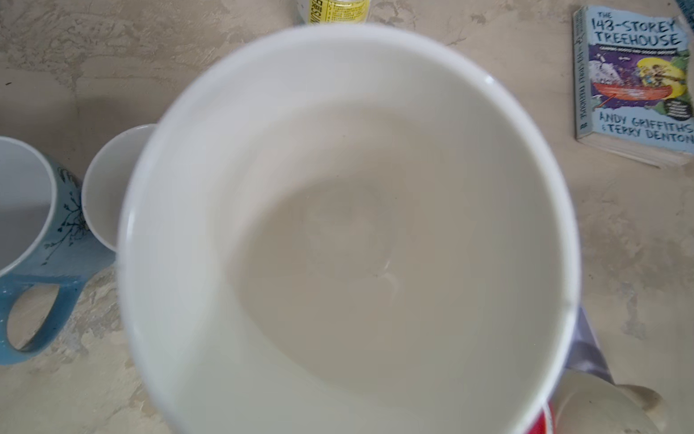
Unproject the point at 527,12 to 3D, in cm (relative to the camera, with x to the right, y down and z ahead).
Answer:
(25.5, -27.2, 43.2)

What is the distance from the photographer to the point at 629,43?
414mm

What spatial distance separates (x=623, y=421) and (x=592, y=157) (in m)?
0.29

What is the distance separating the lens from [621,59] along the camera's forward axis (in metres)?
0.40

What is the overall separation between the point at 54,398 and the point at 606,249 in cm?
54.4

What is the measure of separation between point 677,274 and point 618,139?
0.519ft

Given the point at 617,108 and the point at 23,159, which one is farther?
the point at 617,108

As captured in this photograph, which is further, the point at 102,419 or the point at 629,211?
the point at 629,211

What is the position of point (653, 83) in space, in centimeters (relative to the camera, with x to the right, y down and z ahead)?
(38.8, -15.9, 39.9)

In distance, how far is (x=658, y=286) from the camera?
14.11 inches

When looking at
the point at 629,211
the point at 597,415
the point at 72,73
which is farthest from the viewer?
the point at 629,211

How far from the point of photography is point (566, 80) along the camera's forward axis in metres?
0.41

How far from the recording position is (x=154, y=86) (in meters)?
0.30

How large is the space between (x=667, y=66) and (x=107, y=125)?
0.67 meters

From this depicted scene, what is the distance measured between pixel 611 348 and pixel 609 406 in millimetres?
142

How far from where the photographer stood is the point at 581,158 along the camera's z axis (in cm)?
38.3

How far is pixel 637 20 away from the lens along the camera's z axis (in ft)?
1.40

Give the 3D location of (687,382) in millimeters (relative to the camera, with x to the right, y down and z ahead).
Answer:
(351, 159, 336)

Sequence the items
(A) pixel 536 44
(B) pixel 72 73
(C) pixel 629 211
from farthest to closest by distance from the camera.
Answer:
(A) pixel 536 44 → (C) pixel 629 211 → (B) pixel 72 73

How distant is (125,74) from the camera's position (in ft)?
0.96

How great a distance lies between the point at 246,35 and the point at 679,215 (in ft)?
1.83

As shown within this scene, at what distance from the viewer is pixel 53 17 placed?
0.29 m

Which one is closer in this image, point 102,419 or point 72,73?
point 102,419
